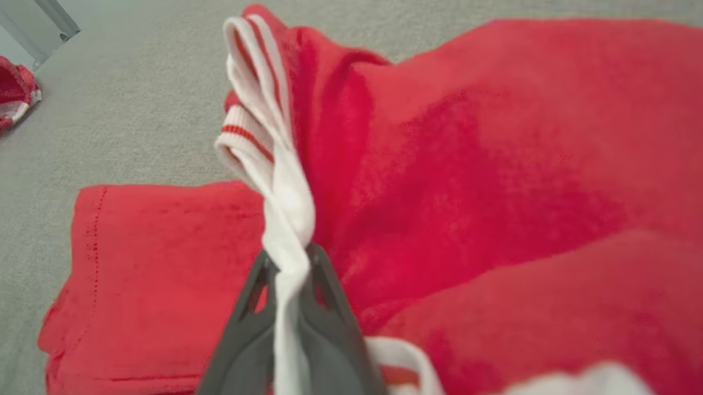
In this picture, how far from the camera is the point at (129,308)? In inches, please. 6.7in
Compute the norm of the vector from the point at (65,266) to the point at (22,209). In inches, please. 3.7in
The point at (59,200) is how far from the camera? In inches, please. 10.2in
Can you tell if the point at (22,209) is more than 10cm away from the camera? yes
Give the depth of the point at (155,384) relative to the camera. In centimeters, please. 14.9cm
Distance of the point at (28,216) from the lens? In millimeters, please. 263mm
